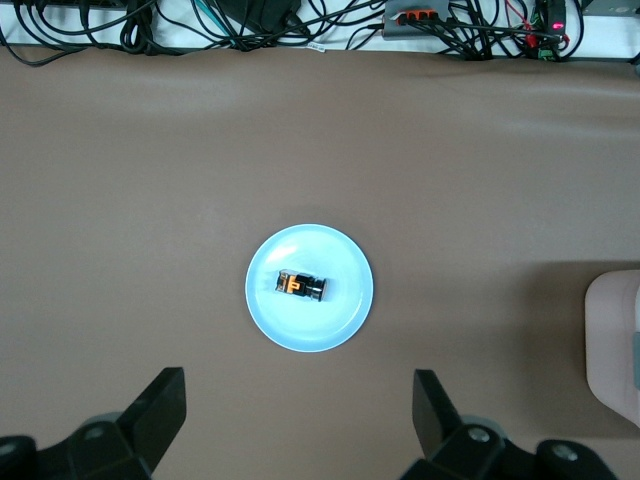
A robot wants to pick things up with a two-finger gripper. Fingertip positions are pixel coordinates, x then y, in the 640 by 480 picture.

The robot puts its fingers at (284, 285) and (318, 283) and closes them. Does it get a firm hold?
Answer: No

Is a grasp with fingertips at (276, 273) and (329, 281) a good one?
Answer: Yes

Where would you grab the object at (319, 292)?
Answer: [[298, 301], [305, 267]]

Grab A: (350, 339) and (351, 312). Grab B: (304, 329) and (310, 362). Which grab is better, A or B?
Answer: B

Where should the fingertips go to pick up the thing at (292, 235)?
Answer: [[341, 316], [360, 335]]

